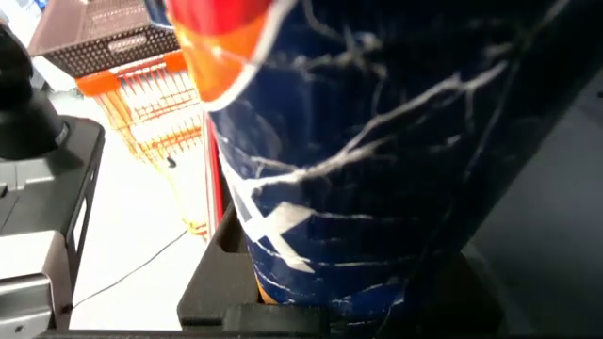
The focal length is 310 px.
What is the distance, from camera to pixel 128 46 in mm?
628

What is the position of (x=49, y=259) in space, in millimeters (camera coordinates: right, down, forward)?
(-266, 95, 325)

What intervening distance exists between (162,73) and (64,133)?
31.3cm

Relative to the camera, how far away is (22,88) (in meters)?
0.355

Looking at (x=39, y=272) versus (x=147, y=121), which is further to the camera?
(x=147, y=121)

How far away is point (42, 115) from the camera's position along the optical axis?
386mm

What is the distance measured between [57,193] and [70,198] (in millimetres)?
17

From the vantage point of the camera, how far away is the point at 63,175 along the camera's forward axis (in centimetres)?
39.7

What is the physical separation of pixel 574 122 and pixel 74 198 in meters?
0.510

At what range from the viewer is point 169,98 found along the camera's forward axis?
737mm

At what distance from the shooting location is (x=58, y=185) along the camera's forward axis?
385 mm

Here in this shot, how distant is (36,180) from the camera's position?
0.385m

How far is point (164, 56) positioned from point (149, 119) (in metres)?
0.170

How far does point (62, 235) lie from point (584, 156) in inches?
19.27

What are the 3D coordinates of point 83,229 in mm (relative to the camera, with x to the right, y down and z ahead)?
(-271, 74, 383)

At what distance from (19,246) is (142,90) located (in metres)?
0.463

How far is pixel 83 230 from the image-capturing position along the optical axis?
383 mm

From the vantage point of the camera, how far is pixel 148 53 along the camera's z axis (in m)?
0.652

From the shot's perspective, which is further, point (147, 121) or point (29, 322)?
point (147, 121)

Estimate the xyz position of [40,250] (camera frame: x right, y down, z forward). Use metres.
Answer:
(-0.278, 0.086, 0.327)

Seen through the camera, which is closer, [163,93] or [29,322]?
[29,322]
